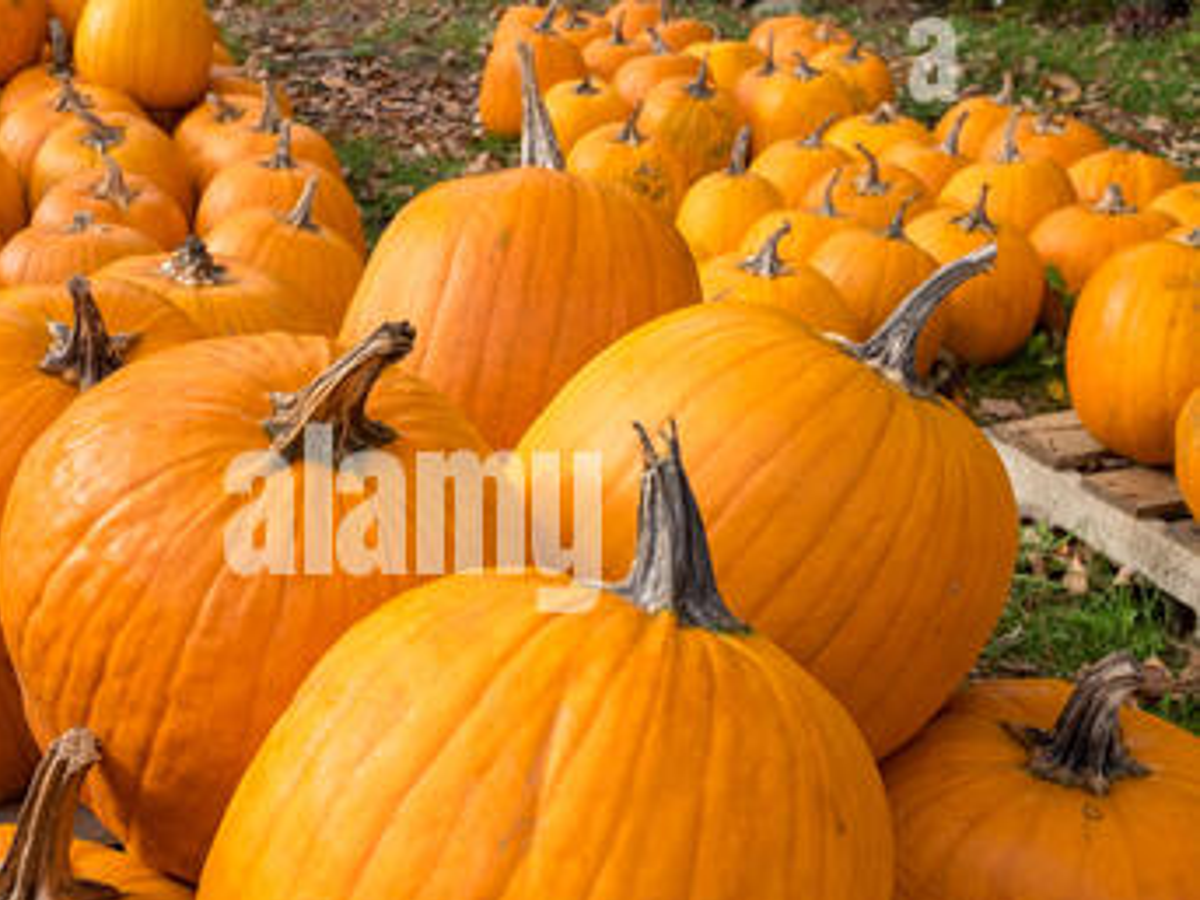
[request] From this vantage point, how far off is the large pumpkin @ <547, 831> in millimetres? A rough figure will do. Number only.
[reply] 875
